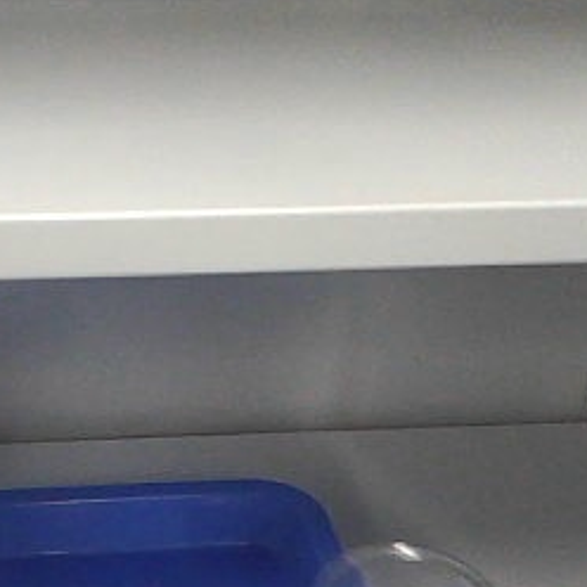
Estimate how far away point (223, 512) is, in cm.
64.0
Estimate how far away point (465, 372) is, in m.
0.773
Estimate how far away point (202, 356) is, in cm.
75.6
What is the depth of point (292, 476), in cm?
71.9
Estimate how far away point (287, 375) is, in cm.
76.4
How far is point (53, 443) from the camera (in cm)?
75.9
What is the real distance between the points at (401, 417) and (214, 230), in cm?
48.5
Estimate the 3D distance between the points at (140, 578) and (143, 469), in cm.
11.4
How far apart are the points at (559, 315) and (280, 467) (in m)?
0.215
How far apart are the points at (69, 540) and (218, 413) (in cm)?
17.6
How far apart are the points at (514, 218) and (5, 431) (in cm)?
47.7
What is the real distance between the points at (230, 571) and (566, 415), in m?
0.302
